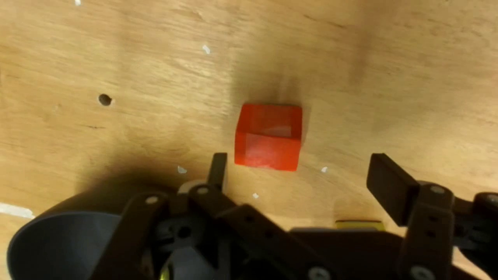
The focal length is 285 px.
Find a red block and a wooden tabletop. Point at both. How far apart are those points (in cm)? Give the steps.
Red block: at (268, 138), depth: about 16.8 cm
Wooden tabletop: at (155, 69), depth: about 19.1 cm
Gap across the image: about 8.7 cm
Depth gap = 19.1 - 16.8 = 2.3 cm
Total distance = sqrt(gap across the image^2 + depth gap^2) = sqrt(8.7^2 + 2.3^2) = 9.0 cm
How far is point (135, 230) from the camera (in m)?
0.092
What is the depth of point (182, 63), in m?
0.187
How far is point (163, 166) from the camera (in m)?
0.230
